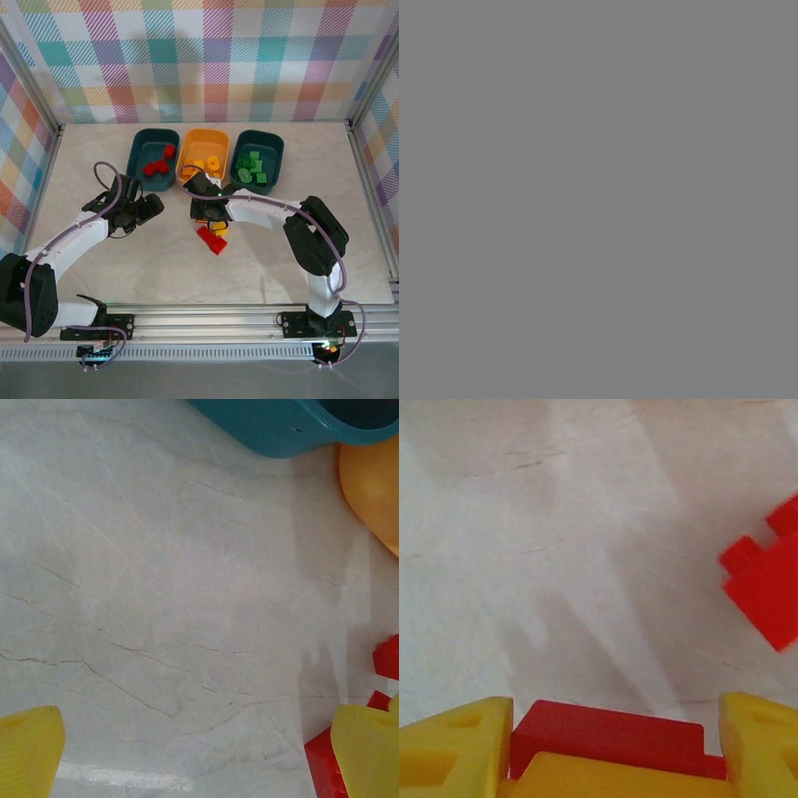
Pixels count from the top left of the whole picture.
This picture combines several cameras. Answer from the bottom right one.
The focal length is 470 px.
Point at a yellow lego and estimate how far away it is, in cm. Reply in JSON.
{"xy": [614, 795], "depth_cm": 7.3}
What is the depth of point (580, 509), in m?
0.144
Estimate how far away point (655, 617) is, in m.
0.139
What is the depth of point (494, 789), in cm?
7.0
